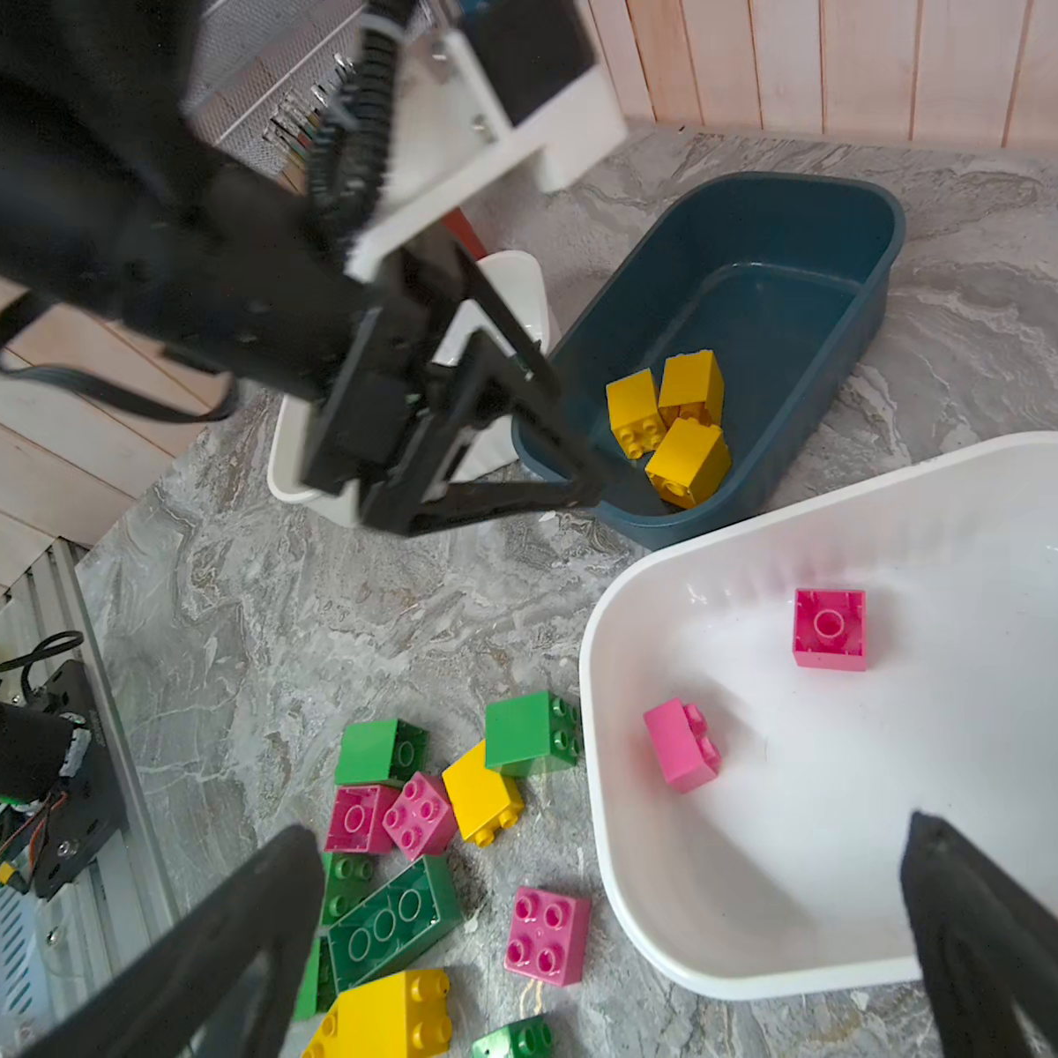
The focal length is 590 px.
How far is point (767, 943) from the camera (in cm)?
24.2
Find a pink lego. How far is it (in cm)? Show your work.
Location: (552, 920)
Edge pixels: (510, 931), (586, 944)
Size in the image = √((586 - 510)² + (944 - 931)²) = 77 px
Physical size ≈ 3.6 cm
Depth = focal length × physical size / size in the image = 590 × 3.6 / 77 = 27.6 cm
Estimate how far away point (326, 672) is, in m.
0.42
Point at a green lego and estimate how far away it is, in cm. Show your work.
Location: (411, 912)
Edge pixels: (334, 973), (452, 881)
Size in the image = √((452 - 334)² + (973 - 881)²) = 150 px
Physical size ≈ 7.2 cm
Depth = focal length × physical size / size in the image = 590 × 7.2 / 150 = 28.3 cm
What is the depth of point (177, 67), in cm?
13.5
